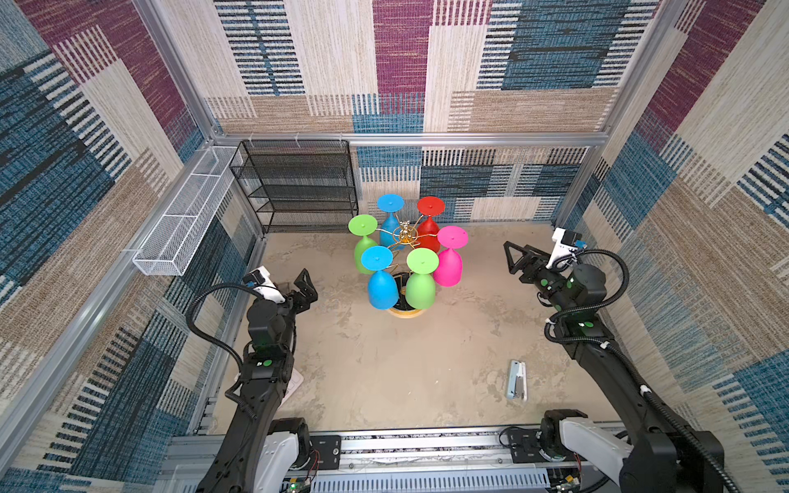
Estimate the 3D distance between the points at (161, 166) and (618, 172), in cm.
124.1
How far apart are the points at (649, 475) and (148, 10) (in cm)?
124.2
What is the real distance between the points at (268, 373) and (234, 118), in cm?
74.7
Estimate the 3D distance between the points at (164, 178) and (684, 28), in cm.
127.3
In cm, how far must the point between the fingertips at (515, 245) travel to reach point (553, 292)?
15.3
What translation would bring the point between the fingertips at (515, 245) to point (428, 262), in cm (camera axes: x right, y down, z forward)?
-21.7, 4.3, -3.7
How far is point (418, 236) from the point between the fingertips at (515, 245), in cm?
24.1
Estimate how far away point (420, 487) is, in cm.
71.0
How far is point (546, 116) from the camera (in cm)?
93.3
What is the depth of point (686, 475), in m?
0.422
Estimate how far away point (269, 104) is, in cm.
88.6
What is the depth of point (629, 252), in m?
0.899
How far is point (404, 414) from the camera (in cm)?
80.2
